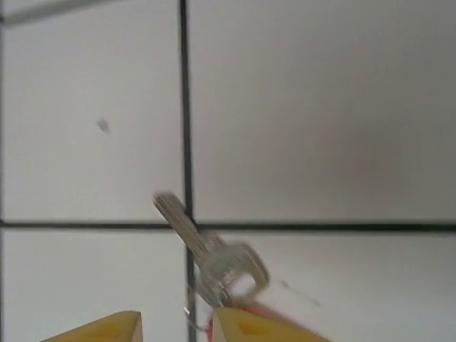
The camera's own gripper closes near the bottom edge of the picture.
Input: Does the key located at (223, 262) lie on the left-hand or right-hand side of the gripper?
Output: Right.
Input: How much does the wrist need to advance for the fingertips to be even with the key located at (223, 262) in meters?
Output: 0.056 meters.
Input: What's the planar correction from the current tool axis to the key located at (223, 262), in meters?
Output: Right: 0.018 meters, down: 0.024 meters.
